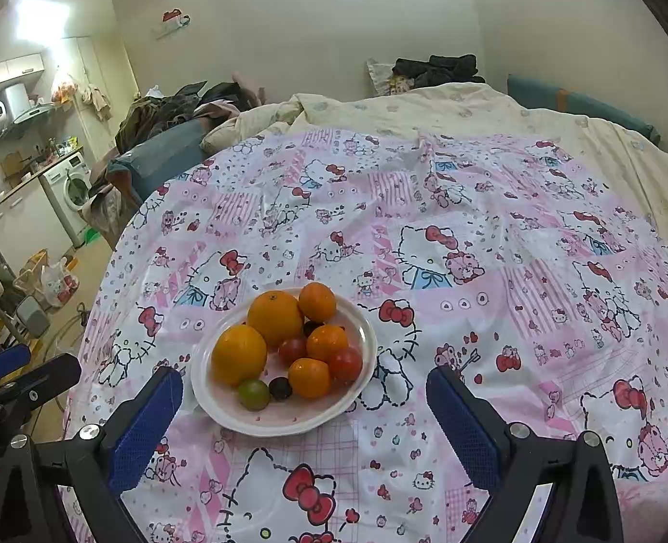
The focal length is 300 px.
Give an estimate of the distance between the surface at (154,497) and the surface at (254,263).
around 339 mm
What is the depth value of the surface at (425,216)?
around 464 mm
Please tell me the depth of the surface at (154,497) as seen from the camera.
around 180 mm
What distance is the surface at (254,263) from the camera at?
around 429 mm
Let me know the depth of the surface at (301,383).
around 257 mm
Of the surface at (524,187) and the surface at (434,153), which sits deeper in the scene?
the surface at (434,153)
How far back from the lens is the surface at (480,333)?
around 284 mm
